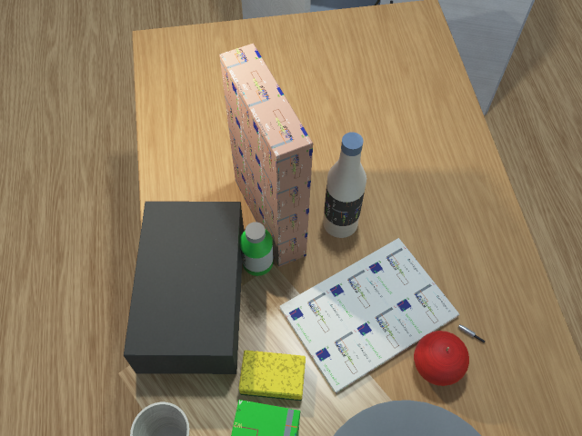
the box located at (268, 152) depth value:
80.7 centimetres
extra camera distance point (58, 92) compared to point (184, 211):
102.6 centimetres
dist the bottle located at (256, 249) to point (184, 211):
13.3 centimetres
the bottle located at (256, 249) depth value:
96.8 centimetres
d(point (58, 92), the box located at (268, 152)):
144.6 centimetres
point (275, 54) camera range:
128.8 centimetres
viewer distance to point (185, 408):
93.0 centimetres
